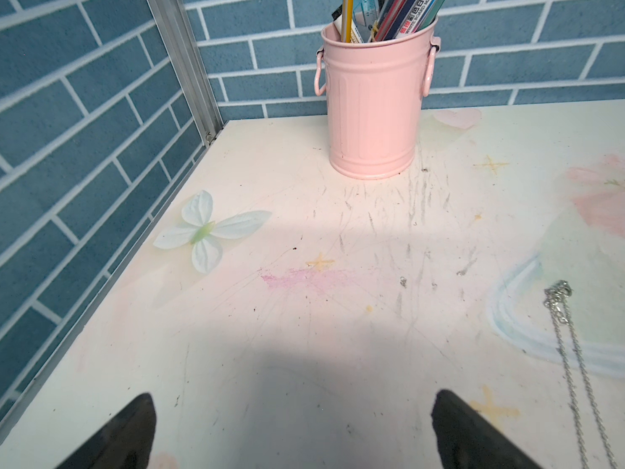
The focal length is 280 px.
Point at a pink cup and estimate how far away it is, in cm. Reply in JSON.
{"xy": [379, 75], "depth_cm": 22.2}
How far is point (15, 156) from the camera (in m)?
0.256
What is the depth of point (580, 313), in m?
0.176
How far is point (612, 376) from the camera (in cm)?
15.3
